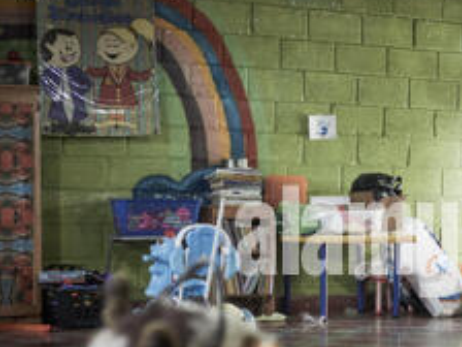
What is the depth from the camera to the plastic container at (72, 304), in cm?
637.9
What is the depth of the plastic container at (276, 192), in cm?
741.8
